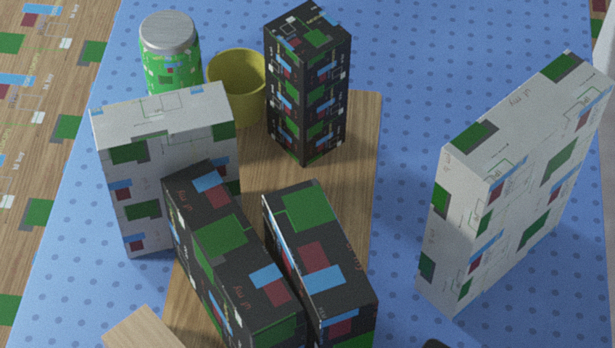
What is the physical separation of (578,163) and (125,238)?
53.2 centimetres

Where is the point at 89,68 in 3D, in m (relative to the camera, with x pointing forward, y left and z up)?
(2.405, 0.547, 0.265)

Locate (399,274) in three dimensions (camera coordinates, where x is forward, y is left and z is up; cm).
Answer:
(116.8, -11.2, -12.2)

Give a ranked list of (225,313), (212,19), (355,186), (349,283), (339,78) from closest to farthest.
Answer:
1. (349,283)
2. (225,313)
3. (339,78)
4. (355,186)
5. (212,19)

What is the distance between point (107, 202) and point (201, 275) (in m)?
0.229

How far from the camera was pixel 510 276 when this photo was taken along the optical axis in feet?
3.831

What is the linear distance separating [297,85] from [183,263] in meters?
0.253

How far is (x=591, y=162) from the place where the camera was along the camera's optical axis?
1270 mm

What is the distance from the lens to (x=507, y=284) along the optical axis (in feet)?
3.809

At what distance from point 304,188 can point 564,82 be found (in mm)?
288

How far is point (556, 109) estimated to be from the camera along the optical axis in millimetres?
959

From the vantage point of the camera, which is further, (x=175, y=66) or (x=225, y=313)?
(x=175, y=66)

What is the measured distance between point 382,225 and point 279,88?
215mm

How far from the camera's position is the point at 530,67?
1367 mm

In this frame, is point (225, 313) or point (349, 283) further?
point (225, 313)

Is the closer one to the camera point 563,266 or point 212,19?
point 563,266

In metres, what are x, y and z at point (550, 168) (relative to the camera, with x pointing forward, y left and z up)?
(1.016, -0.258, 0.006)

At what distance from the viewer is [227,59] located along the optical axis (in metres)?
1.282

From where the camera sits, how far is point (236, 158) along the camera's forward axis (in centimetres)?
107.7

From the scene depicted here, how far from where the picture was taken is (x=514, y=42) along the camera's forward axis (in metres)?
1.396

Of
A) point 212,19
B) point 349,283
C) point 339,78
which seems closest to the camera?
point 349,283

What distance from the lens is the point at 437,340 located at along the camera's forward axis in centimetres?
110.8

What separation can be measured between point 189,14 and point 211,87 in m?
0.408
